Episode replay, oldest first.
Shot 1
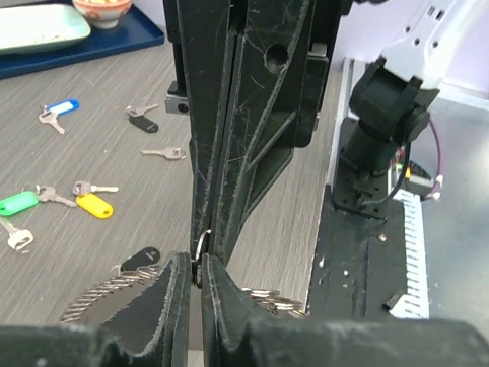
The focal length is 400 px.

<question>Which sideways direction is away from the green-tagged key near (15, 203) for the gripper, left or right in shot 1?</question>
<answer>right</answer>
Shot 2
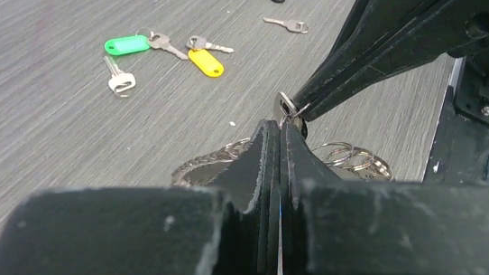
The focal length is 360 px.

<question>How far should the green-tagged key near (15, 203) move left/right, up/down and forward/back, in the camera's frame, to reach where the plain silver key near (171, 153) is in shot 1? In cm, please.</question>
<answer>right by 16.8 cm, then up by 6.9 cm, then forward by 9.0 cm</answer>
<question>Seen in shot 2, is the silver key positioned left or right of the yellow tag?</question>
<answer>right</answer>
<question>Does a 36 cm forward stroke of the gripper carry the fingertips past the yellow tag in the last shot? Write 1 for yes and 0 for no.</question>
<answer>1</answer>
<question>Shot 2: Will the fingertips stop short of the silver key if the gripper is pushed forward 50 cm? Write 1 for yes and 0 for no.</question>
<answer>0</answer>
